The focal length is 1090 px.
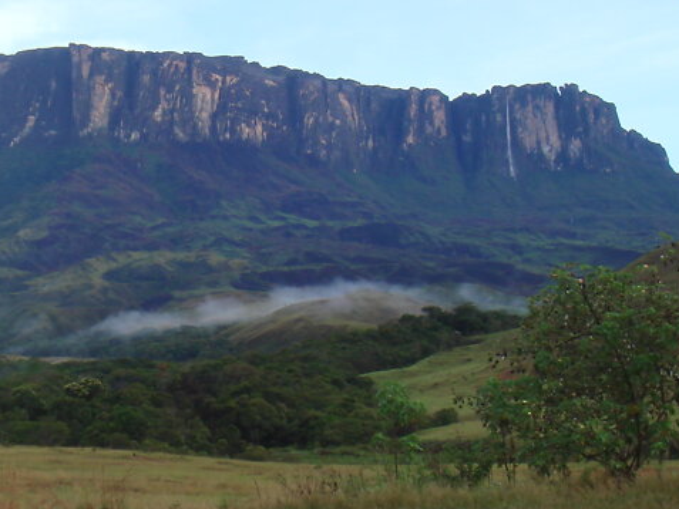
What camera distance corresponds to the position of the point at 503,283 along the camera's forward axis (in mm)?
73896

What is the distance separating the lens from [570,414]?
12830 millimetres

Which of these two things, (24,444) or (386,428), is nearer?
(386,428)

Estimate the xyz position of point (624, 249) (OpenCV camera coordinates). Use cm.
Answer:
(1994, -23, 8090)

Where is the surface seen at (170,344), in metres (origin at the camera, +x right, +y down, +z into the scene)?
(-9.20, 4.92, 58.61)

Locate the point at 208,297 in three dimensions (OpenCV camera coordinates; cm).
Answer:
(-860, 286, 7126)

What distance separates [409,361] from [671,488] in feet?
88.3

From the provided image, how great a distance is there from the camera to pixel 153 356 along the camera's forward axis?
54676mm

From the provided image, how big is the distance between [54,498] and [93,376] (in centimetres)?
2291

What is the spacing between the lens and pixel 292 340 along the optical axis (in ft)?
172

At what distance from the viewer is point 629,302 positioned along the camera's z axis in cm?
1319

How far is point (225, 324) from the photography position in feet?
213

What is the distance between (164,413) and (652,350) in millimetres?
17741

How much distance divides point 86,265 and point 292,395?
166ft

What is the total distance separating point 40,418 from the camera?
2757cm

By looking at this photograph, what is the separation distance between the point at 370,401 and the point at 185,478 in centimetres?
1094

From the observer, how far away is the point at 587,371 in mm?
13095

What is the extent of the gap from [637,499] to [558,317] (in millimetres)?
2999

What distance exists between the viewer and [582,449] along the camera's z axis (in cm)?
1259

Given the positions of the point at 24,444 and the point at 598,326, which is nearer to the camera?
the point at 598,326
